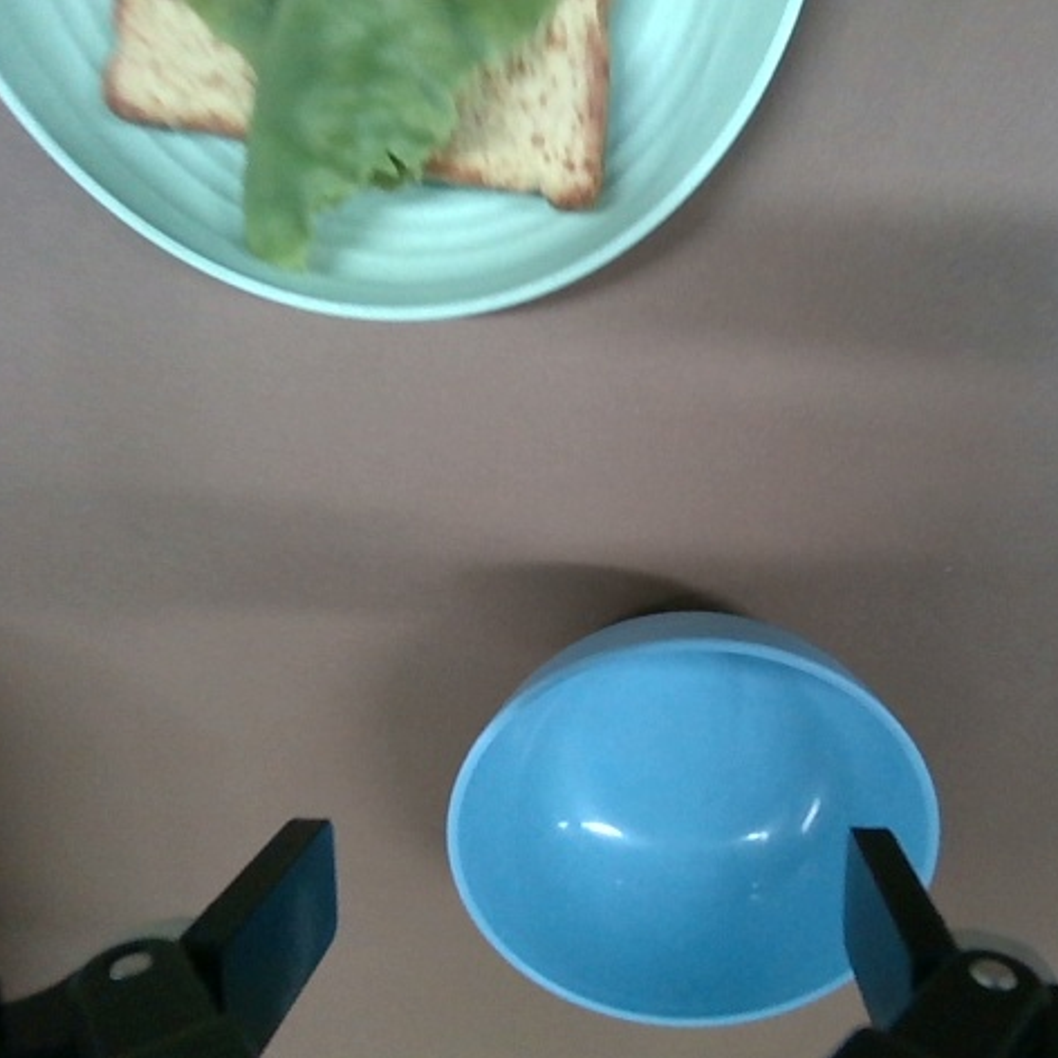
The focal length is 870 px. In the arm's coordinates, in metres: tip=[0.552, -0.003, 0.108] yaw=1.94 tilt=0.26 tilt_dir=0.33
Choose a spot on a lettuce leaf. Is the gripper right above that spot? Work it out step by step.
Lettuce leaf: pixel (362, 77)
Spot straight below the gripper: (615, 614)
Error right in the image ≈ -0.048 m
Error up in the image ≈ 0.146 m
Image right, in the arm's axes = (cos(yaw), sin(yaw)) = (cos(1.94), sin(1.94)) = (-0.361, 0.933)
Image up, in the arm's axes = (-sin(yaw), cos(yaw)) = (-0.933, -0.361)
Move = error right × image right + error up × image up = -0.048 × (-0.361, 0.933) + 0.146 × (-0.933, -0.361) = (-0.119, -0.097) m
Goal = tip + move = (0.552, -0.003) + (-0.119, -0.097) = (0.433, -0.100) m
Length of the move = √((-0.119)² + (-0.097)²) = 0.154 m
Lined up (within 0.02 m)? 0.154 ≥ 0.02, so no
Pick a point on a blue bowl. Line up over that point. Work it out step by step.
Blue bowl: pixel (655, 805)
Spot straight below the gripper: (615, 614)
Error right in the image ≈ 0.012 m
Error up in the image ≈ -0.067 m
Image right, in the arm's axes = (cos(yaw), sin(yaw)) = (cos(1.94), sin(1.94)) = (-0.361, 0.933)
Image up, in the arm's axes = (-sin(yaw), cos(yaw)) = (-0.933, -0.361)
Move = error right × image right + error up × image up = 0.012 × (-0.361, 0.933) + (-0.067) × (-0.933, -0.361) = (0.058, 0.035) m
Goal = tip + move = (0.552, -0.003) + (0.058, 0.035) = (0.610, 0.032) m
Length of the move = √(0.058² + 0.035²) = 0.068 m
Lined up already (within 0.02 m)? 0.068 ≥ 0.02, so no
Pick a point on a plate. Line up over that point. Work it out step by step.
Plate: pixel (418, 254)
Spot straight below the gripper: (615, 614)
Error right in the image ≈ -0.047 m
Error up in the image ≈ 0.109 m
Image right, in the arm's axes = (cos(yaw), sin(yaw)) = (cos(1.94), sin(1.94)) = (-0.361, 0.933)
Image up, in the arm's axes = (-sin(yaw), cos(yaw)) = (-0.933, -0.361)
Move = error right × image right + error up × image up = -0.047 × (-0.361, 0.933) + 0.109 × (-0.933, -0.361) = (-0.085, -0.083) m
Goal = tip + move = (0.552, -0.003) + (-0.085, -0.083) = (0.467, -0.086) m
Length of the move = √((-0.085)² + (-0.083)²) = 0.119 m
Lined up already (within 0.02 m)? 0.119 ≥ 0.02, so no
